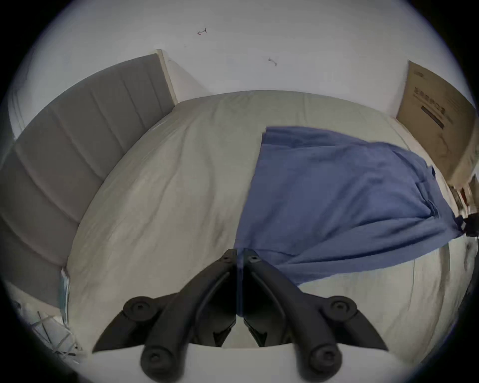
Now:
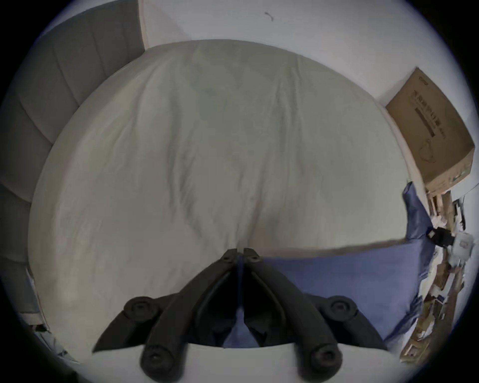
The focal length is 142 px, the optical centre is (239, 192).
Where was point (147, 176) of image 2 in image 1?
[195, 212]
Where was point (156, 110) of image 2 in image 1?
[196, 164]
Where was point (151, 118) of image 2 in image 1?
[194, 170]
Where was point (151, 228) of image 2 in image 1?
[198, 245]
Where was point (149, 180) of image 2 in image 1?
[197, 214]
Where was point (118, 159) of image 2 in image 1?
[172, 200]
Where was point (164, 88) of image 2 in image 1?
[200, 145]
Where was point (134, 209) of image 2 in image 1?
[185, 233]
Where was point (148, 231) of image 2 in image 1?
[195, 247]
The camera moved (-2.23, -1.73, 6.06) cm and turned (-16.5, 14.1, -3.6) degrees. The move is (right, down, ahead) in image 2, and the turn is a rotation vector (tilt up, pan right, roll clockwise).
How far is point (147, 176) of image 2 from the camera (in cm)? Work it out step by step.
Same point in image 1: (195, 212)
Lens distortion: too large to triangulate
Depth by eye ≈ 12.8 cm
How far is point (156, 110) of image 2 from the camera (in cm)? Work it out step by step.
Same point in image 1: (196, 164)
Lens distortion: too large to triangulate
Depth by eye ≈ 16.2 cm
